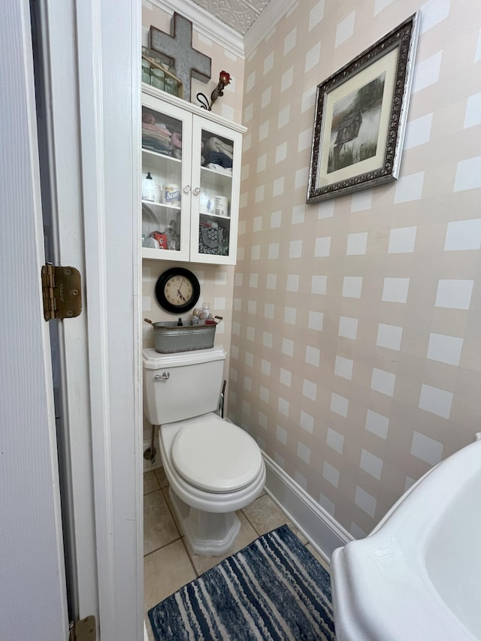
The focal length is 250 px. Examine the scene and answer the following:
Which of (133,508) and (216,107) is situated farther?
(216,107)

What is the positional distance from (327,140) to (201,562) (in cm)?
174

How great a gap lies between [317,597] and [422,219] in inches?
52.5

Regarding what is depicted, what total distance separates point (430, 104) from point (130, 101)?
817 mm

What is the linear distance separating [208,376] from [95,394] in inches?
35.5

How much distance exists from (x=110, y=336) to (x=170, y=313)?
0.97 metres

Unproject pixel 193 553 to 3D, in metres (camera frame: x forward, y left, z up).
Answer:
(1.05, 0.19, -0.97)

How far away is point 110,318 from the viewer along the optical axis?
0.46m

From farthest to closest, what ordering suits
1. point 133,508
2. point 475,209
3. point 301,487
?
1. point 301,487
2. point 475,209
3. point 133,508

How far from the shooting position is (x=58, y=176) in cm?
39

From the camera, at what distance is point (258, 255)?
4.50ft

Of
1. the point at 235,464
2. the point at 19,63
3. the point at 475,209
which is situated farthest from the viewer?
the point at 235,464

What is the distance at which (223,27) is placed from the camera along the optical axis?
129cm

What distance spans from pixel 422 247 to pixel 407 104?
0.43 m

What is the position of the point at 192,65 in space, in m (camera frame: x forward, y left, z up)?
(1.23, 0.23, 1.24)

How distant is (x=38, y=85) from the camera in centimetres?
39

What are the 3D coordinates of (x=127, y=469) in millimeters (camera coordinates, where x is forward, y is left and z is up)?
(529, 237, -312)

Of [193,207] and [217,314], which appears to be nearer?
[193,207]

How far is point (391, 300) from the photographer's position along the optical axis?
83 centimetres

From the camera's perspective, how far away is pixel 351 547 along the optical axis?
29 cm

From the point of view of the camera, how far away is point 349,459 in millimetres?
968

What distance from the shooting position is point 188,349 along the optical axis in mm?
1312
